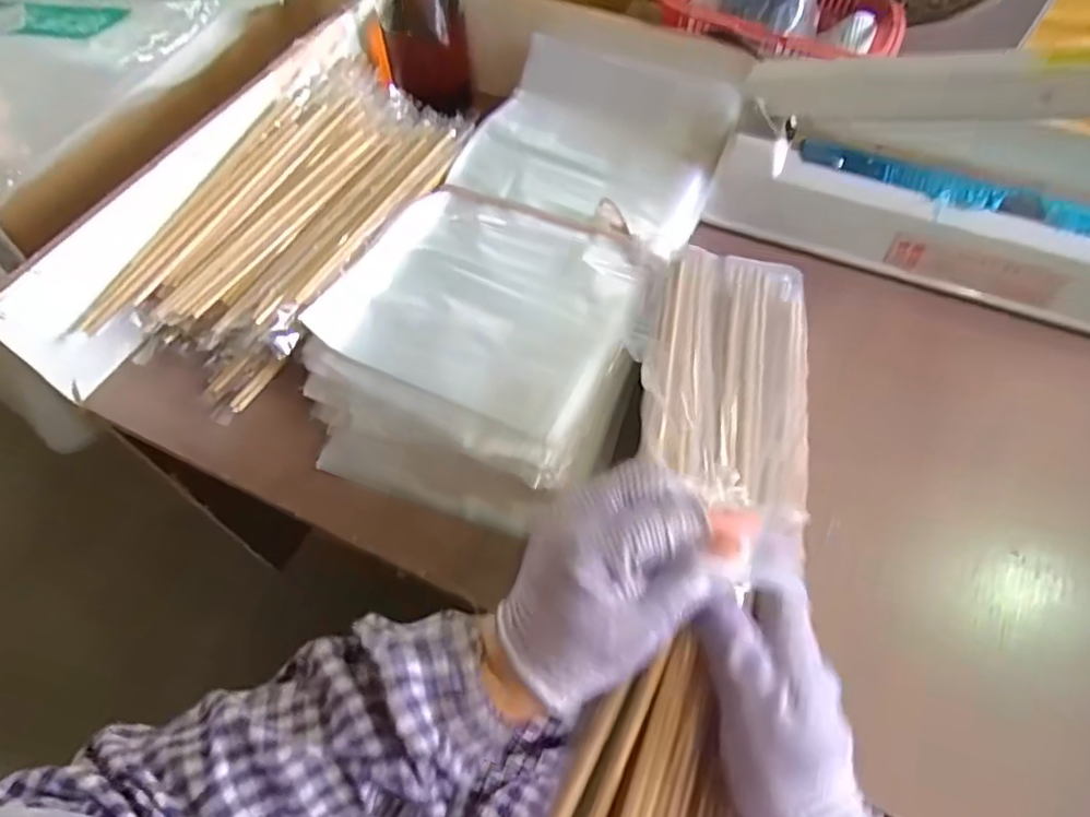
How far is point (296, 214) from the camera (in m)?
0.522
